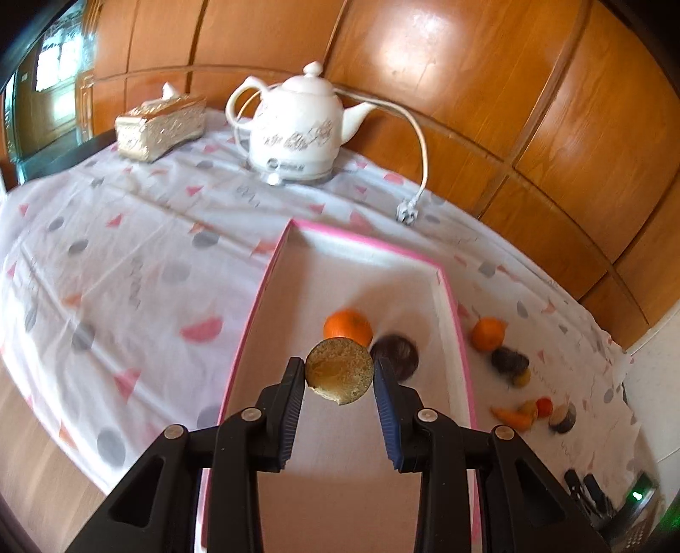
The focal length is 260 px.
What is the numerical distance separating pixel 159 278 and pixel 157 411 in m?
0.130

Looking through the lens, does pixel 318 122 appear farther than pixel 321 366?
Yes

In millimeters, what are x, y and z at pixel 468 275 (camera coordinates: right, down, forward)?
(196, -31, 354)

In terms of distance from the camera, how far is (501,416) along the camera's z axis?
21.9cm

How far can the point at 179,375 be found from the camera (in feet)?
0.545

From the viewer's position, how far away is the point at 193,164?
1.162 ft

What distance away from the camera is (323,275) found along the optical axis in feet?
0.885

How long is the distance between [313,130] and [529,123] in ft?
1.249

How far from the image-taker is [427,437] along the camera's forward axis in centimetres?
6.7

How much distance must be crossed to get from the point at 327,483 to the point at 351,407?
0.063 meters

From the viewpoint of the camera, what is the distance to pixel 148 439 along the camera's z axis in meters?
0.127

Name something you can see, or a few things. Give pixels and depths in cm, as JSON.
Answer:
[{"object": "gold tissue box", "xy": [159, 126], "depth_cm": 30.8}, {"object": "white ceramic kettle", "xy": [297, 127], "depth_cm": 30.7}, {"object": "carrot", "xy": [512, 417], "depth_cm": 21.4}, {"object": "pink-rimmed white box", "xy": [297, 297], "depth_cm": 24.1}]

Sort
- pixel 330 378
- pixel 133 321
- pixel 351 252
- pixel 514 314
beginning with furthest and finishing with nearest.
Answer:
pixel 514 314 > pixel 351 252 > pixel 133 321 > pixel 330 378

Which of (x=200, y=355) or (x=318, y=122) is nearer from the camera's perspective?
(x=200, y=355)

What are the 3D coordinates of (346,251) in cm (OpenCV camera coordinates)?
(1.0, -5.1, 29.3)

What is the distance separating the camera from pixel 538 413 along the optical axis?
23.2 centimetres

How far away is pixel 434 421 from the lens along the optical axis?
70 millimetres

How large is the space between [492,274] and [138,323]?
0.466 meters
